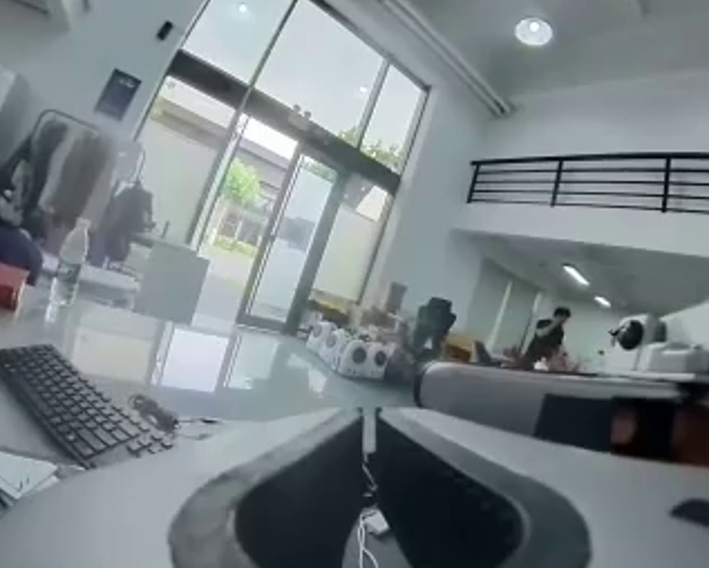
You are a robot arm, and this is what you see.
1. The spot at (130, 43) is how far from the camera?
2.40 metres
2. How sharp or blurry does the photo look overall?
The photo looks soft and somewhat hazy, with little fine detail in the background.
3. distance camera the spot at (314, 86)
3.90 metres
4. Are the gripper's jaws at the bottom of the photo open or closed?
Closed or nearly closed
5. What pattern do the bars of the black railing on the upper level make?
They form parallel horizontal lines, broken up by upright posts.
